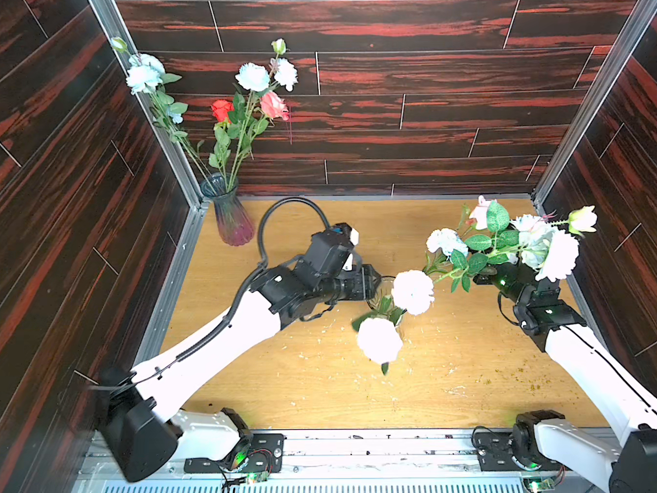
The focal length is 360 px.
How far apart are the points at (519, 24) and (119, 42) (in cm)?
90.9
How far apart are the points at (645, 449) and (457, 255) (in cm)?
33.5
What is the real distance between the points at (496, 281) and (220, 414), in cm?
58.0
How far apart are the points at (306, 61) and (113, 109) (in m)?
0.467
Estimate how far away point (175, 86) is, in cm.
87.4
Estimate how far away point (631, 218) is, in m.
0.844
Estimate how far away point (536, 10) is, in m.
0.805
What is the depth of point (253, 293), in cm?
51.0
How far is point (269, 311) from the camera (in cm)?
49.2
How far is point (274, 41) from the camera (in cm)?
80.5
